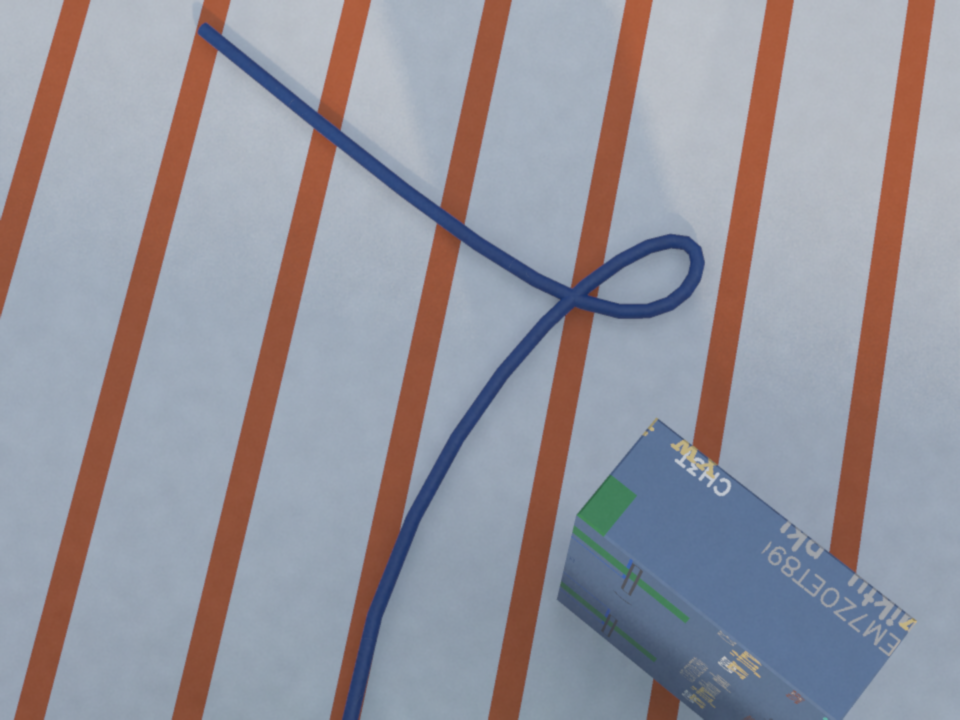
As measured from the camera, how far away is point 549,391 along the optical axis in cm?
70.8

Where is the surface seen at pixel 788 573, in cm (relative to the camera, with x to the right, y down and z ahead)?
(9.0, 6.2, 50.8)

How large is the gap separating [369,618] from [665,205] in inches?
8.30

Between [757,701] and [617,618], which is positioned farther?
[617,618]

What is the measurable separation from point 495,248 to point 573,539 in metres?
0.20

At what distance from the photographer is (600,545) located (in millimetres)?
526

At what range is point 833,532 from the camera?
691mm

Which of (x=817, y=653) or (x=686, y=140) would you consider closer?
(x=817, y=653)

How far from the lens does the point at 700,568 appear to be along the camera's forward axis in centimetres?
50.8

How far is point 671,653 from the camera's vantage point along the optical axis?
597mm

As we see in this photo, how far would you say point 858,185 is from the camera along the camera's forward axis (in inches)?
28.78

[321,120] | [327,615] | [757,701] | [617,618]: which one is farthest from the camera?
[321,120]

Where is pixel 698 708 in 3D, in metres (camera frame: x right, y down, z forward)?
(0.082, 0.131, 0.657)

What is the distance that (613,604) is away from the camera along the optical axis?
598mm

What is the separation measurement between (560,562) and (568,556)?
107 mm

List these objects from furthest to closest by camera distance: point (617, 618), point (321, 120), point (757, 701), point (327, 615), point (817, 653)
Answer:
point (321, 120) → point (327, 615) → point (617, 618) → point (757, 701) → point (817, 653)

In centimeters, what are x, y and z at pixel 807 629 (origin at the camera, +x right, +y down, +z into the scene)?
(9.4, 7.8, 50.3)

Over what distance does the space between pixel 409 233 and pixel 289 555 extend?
143 mm

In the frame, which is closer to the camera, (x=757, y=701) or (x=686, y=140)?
(x=757, y=701)

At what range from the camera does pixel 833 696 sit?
498 mm

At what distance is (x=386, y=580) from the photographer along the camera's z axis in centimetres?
68.1

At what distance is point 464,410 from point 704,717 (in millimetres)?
153

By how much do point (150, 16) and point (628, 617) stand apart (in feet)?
1.13
